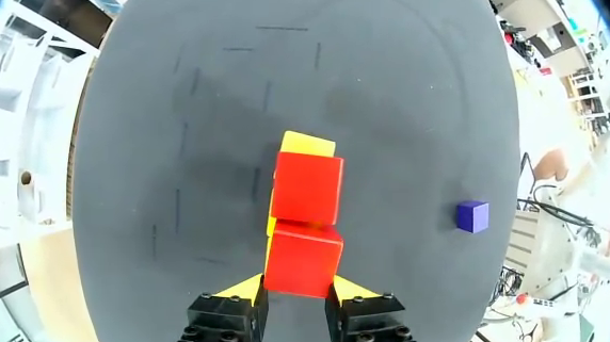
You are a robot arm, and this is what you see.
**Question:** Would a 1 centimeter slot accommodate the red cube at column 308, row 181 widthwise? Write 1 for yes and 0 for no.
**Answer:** 0

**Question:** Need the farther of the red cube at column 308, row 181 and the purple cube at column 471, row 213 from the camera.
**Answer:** Looks like the purple cube.

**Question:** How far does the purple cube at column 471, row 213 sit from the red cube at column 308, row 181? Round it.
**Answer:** roughly 21 centimeters

